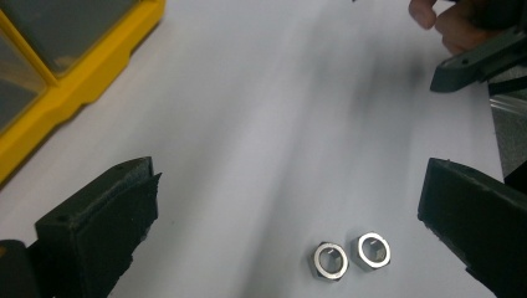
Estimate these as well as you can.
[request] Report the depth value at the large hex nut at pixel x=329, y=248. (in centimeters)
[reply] 16.4 centimeters
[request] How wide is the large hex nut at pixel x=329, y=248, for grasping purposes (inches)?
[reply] 0.8 inches
